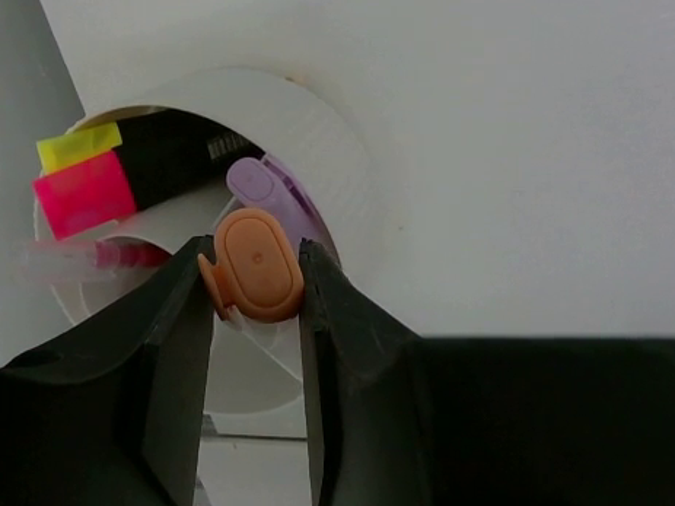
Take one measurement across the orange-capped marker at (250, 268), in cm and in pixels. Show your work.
Physical span: about 2.6 cm
Edges: (231, 213), (270, 323)
Span in pixels = sqrt((270 - 231)^2 + (323 - 213)^2) = 117 px
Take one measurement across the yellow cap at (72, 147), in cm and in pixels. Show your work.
Physical span: about 3.2 cm
Edges: (39, 159), (119, 132)
Span in pixels = sqrt((119 - 39)^2 + (159 - 132)^2) = 84 px
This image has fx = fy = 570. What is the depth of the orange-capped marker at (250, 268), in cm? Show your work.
Depth = focal length * physical span / span in pixels = 570 * 2.6 / 117 = 12.7 cm
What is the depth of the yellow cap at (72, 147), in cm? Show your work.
Depth = focal length * physical span / span in pixels = 570 * 3.2 / 84 = 21.7 cm
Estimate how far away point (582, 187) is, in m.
0.254
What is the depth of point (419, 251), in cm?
29.6
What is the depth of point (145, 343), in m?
0.081
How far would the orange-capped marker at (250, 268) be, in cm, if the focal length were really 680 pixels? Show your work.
Depth = focal length * physical span / span in pixels = 680 * 2.6 / 117 = 15.1 cm
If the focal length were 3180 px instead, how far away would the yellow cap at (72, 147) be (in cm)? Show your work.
Depth = focal length * physical span / span in pixels = 3180 * 3.2 / 84 = 121.1 cm
